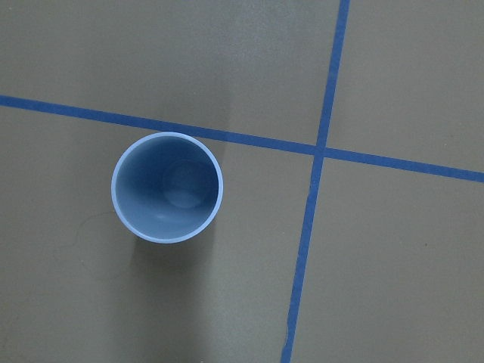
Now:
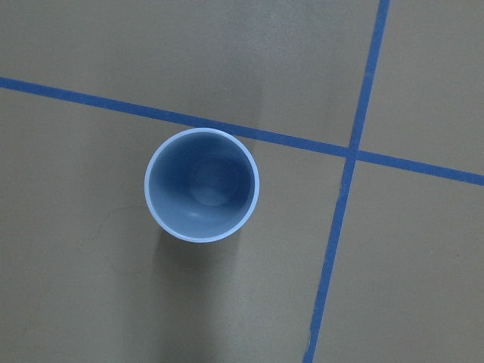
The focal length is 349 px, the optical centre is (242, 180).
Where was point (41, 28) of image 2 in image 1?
[9, 40]
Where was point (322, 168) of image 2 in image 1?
[292, 166]
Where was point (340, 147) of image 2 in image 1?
[308, 146]
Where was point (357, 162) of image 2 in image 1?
[325, 159]
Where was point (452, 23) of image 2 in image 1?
[410, 23]
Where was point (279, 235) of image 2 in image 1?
[253, 234]
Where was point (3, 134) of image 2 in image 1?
out of view
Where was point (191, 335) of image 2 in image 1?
[171, 336]
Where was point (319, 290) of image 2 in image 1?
[294, 285]
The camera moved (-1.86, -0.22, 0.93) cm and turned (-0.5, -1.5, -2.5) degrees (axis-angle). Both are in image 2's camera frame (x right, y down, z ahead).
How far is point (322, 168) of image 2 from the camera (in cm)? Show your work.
Same point in image 1: (292, 166)
Lens distortion: small
With the camera's turn undone = (292, 166) rotated by (0.5, 1.5, 2.5) degrees = (302, 165)
Disparity in x = 302 - 322 = -20 px
Pixels from centre = 302 - 242 = 60 px
Depth = (focal length × move right - pixels from centre × move ahead) / disparity = (349 × (-1.86) - 60 × 0.93) / (-20) = (-649.14 - 55.8) / (-20) = -704.94 / (-20) = 35.2 cm
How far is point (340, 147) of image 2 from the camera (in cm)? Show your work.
Same point in image 1: (308, 146)
Lens distortion: small
With the camera's turn undone = (308, 146) rotated by (0.5, 1.5, 2.5) degrees = (319, 146)
Disparity in x = 319 - 340 = -21 px
Pixels from centre = 319 - 242 = 77 px
Depth = (focal length × move right - pixels from centre × move ahead) / disparity = (349 × (-1.86) - 77 × 0.93) / (-21) = (-649.14 - 71.61) / (-21) = -720.75 / (-21) = 34.3 cm
